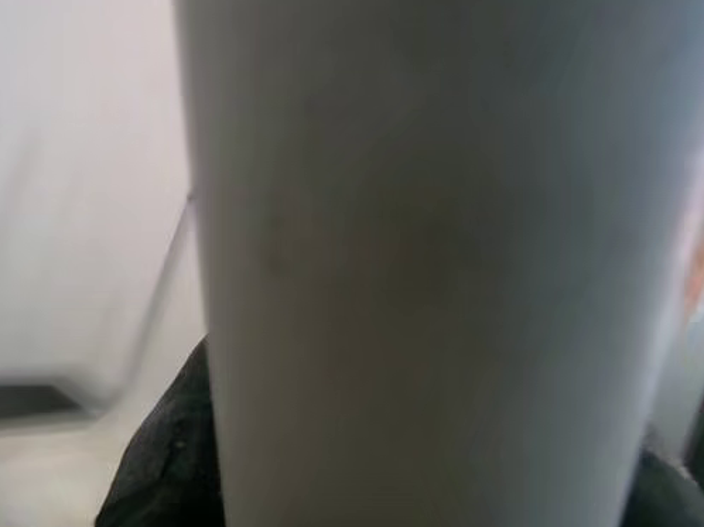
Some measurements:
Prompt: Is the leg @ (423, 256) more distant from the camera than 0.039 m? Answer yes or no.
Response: Yes.

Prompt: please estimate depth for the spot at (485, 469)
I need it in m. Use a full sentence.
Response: The camera is separated from the spot at (485, 469) by 0.080 m.

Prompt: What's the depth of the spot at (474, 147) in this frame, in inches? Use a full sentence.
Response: Measured from the camera, the spot at (474, 147) is 2.6 in away.

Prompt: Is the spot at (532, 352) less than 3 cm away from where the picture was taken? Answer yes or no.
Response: No.

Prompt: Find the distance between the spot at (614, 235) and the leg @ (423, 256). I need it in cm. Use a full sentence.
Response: The segment joining the spot at (614, 235) and the leg @ (423, 256) has a length of 2.3 cm.

